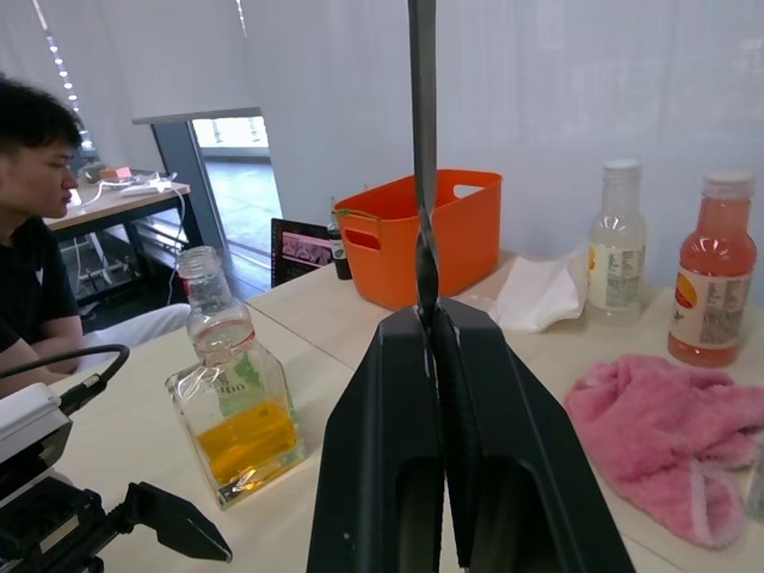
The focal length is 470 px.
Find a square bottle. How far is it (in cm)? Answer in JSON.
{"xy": [239, 412], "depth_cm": 38.6}
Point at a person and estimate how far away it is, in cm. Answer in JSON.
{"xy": [36, 239], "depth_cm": 103.5}
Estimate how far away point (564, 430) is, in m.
0.064
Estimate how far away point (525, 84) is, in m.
0.828
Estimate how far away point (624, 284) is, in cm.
54.2
